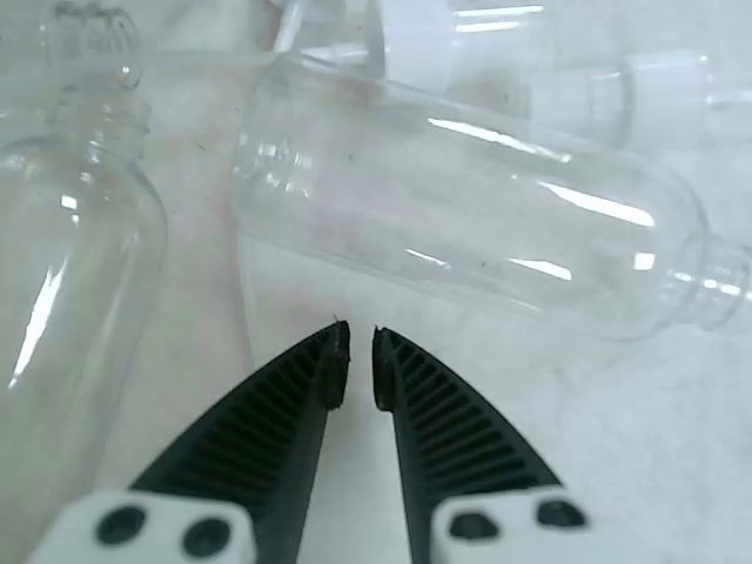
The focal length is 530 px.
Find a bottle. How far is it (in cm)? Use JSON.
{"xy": [411, 187], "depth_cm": 17.3}
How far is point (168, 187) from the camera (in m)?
0.174
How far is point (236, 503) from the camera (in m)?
0.081
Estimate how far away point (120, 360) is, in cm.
16.7
